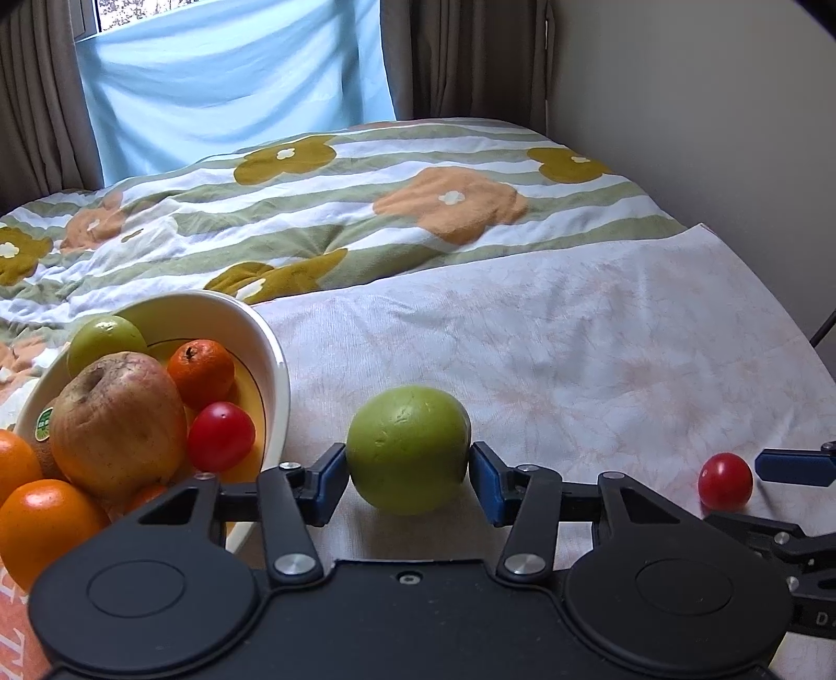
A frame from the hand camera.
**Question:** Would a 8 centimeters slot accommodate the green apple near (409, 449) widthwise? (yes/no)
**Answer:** yes

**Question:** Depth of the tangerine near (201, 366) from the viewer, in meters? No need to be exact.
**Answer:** 0.18

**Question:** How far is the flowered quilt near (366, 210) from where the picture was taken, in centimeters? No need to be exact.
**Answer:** 69

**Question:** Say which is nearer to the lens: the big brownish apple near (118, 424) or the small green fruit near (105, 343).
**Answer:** big brownish apple

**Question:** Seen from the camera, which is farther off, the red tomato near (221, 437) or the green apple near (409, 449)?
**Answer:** red tomato

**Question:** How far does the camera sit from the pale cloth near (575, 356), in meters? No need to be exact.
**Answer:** 0.21

